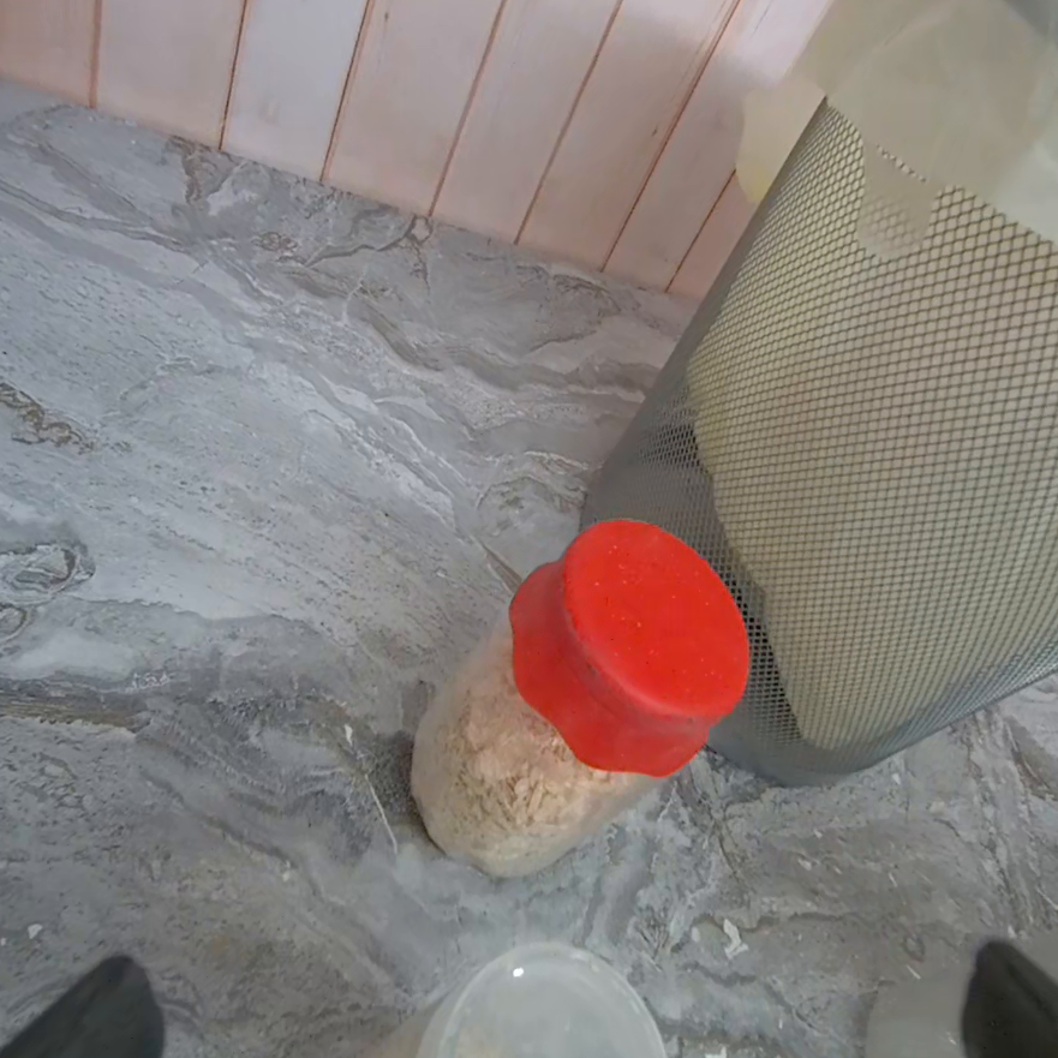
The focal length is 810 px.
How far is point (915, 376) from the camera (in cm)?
26.8
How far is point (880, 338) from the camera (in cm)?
27.4
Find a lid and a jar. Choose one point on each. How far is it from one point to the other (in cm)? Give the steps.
Lid: at (628, 628), depth: about 22.3 cm
Jar: at (589, 694), depth: about 21.7 cm
Difference across the image: about 1.9 cm
Depth difference = 22.3 - 21.7 = 0.6 cm
Straight-line distance = sqrt(difference across the image^2 + depth difference^2) = sqrt(1.9^2 + 0.6^2) = 2.0 cm
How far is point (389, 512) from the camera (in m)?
0.379
